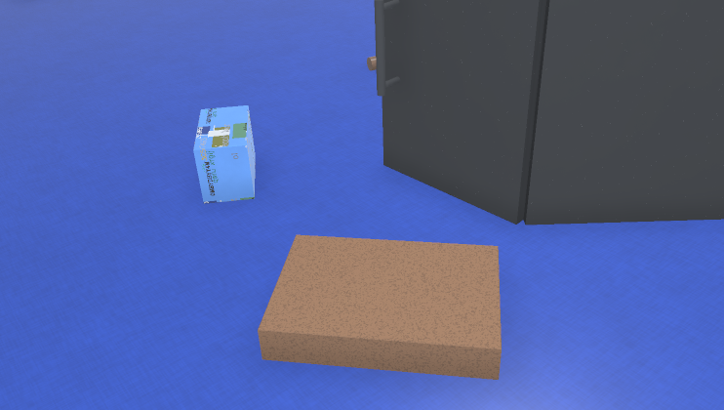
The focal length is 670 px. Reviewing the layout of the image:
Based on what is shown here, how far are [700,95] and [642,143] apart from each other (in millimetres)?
73

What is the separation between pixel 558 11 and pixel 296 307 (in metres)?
0.383

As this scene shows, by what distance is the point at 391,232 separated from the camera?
2.600 ft

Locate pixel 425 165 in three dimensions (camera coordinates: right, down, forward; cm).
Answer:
(8.2, -5.1, 86.4)

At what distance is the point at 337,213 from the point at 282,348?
25.4 centimetres

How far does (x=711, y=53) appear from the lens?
68.2 cm

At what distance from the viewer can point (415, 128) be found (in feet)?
2.789

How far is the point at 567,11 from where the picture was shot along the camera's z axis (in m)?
0.660

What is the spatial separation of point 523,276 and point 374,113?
17.71 inches

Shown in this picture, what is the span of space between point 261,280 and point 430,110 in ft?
0.949

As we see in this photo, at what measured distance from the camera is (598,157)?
0.746 metres

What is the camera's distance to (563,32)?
0.671m

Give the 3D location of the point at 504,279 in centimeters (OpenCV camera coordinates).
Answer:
(15.1, 7.9, 71.1)

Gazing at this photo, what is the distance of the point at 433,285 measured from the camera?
648mm

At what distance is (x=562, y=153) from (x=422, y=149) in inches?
7.26

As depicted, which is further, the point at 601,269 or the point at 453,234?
the point at 453,234

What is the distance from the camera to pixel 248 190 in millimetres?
861

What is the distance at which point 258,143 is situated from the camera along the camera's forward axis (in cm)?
100.4

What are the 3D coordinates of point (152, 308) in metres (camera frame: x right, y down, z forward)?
(-0.216, 0.107, 0.693)
